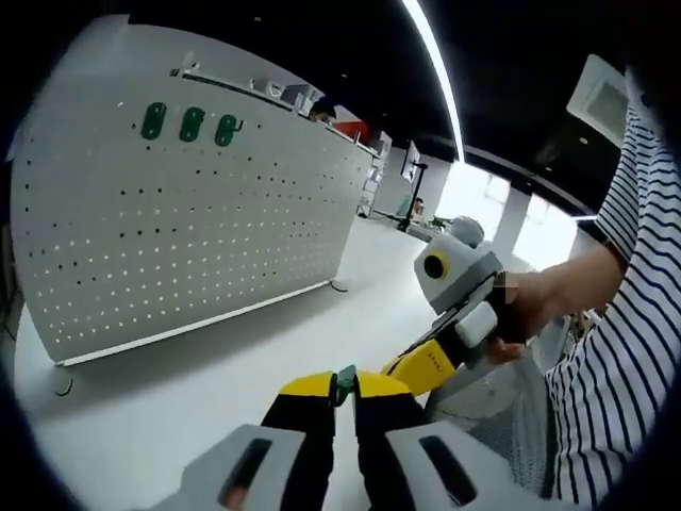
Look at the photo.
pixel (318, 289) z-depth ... 23.3 in
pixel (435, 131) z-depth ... 146.6 in
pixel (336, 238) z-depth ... 22.6 in
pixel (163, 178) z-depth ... 7.5 in
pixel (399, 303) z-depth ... 25.4 in
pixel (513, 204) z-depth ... 160.0 in
